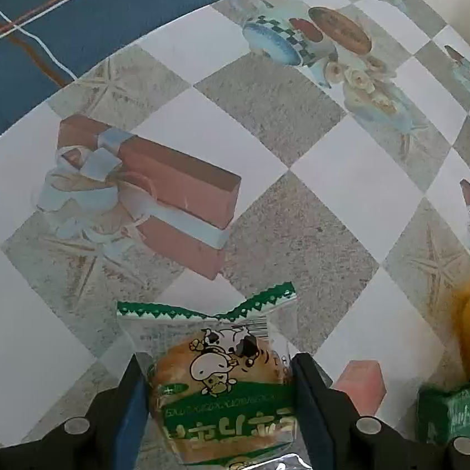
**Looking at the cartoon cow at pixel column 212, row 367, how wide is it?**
about 1.2 cm

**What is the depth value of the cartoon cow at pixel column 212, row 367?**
about 10.3 cm

